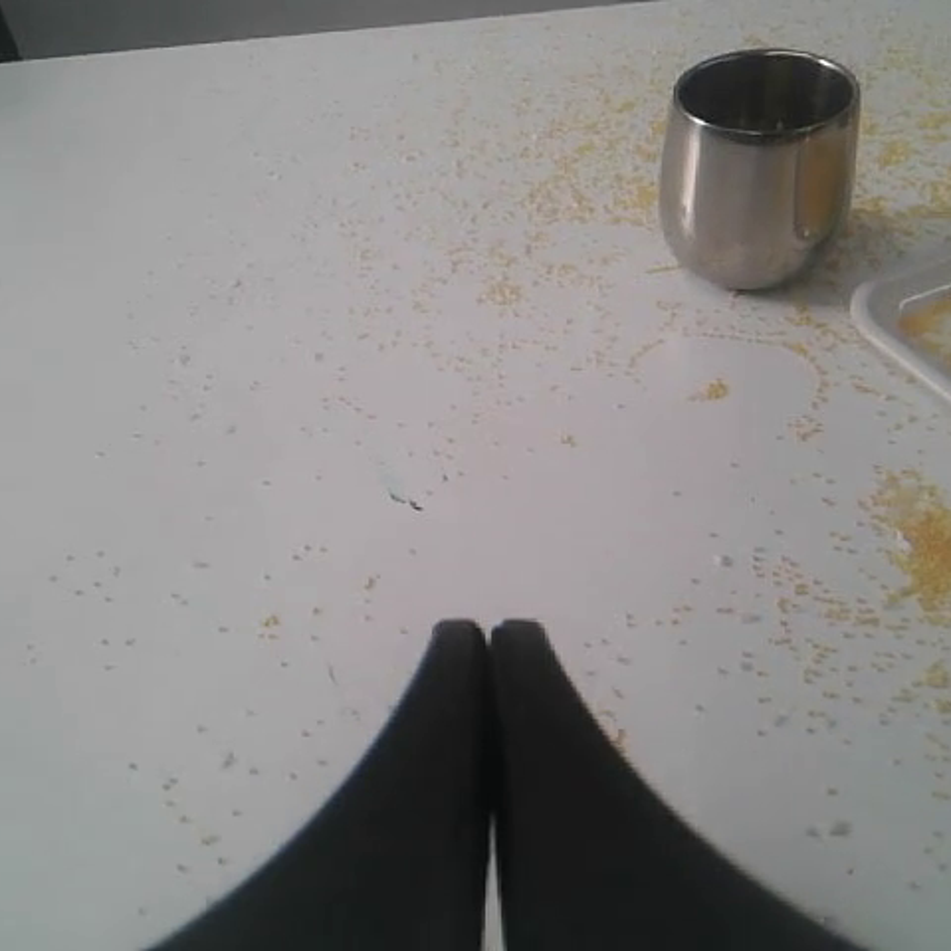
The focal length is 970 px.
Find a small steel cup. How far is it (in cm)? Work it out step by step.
Location: (773, 153)
Opposite edges: (745, 290), (770, 49)
Apparent span = sqrt((770 - 745)^2 + (290 - 49)^2) = 242 px
Real span: about 9.4 cm
Depth = focal length * real span / apparent span = 970 * 9.4 / 242 = 37.7 cm
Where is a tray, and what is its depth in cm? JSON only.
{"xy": [914, 286], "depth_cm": 38.1}
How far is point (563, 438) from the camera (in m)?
0.347
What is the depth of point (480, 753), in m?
0.088
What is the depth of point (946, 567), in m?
0.290
